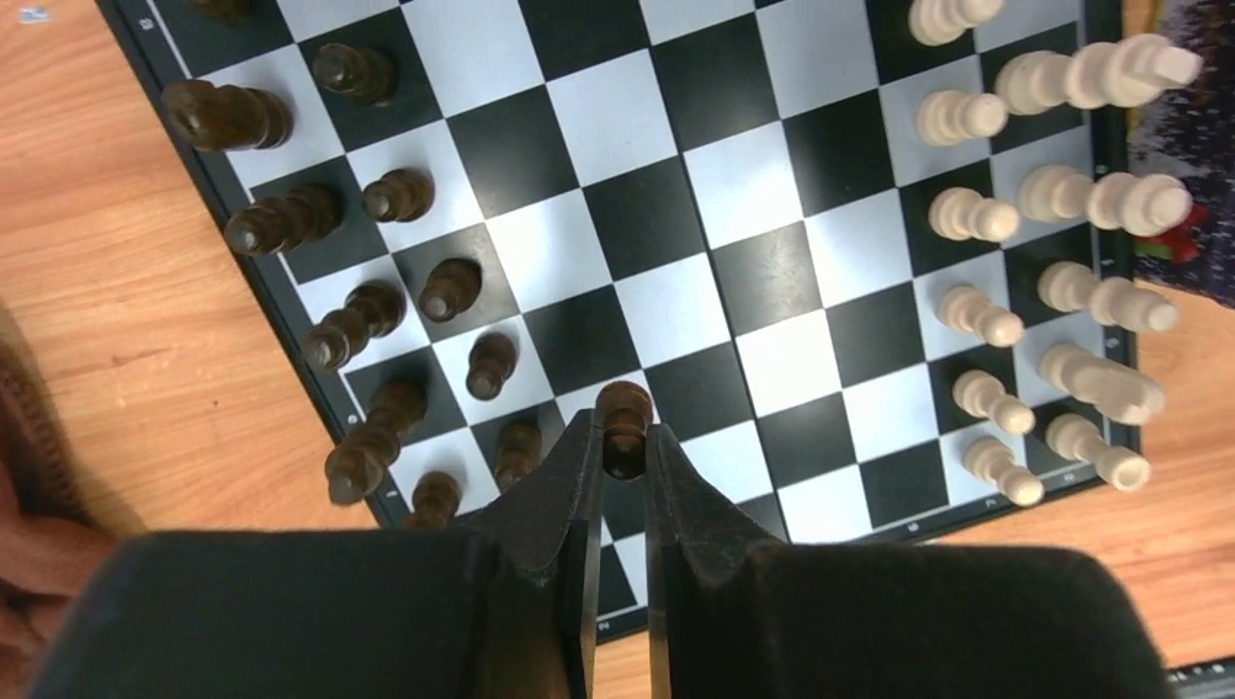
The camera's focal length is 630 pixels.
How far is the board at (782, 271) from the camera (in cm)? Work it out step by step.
Physical span ≈ 29.5 cm
Edge pixels: (245, 271), (1129, 271)
Span in the image = 1129 − 245 = 884 px
Depth = focal length × physical span ÷ span in the image = 630 × 29.5 ÷ 884 = 21.0 cm
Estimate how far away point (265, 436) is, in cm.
23.0
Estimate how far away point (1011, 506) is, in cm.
24.5
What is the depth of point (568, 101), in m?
0.185
